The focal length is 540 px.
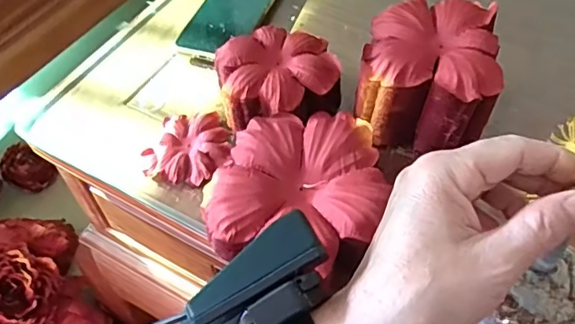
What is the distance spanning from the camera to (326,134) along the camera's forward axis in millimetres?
401

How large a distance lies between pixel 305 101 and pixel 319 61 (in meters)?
0.039

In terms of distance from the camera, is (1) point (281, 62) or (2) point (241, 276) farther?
(1) point (281, 62)

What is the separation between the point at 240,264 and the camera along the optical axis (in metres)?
0.254

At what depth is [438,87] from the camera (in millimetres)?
409

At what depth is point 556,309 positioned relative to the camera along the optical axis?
302 millimetres

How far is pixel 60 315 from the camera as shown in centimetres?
75.3

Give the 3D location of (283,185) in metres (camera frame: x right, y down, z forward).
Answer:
(-0.003, 0.017, 0.386)

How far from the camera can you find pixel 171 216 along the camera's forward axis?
0.458 m

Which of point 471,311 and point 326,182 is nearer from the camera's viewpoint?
point 471,311

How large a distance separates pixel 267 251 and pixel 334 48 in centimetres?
34.7

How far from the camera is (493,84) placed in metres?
0.408

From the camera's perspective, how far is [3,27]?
2.831 ft

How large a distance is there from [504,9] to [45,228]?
2.452 ft

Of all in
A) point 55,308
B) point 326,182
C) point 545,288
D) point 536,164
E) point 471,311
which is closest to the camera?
point 471,311

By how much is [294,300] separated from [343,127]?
0.187 m

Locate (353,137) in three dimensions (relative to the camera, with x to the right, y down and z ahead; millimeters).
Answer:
(49, -18, 397)

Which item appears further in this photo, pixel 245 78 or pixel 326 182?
pixel 245 78

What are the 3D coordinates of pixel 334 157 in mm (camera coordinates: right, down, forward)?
(34, -3, 391)

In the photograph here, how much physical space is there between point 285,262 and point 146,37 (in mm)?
400

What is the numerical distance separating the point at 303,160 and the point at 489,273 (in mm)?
189

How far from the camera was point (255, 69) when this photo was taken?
45.8 centimetres

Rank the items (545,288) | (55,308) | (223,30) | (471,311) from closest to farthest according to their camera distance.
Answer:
(471,311) → (545,288) → (223,30) → (55,308)
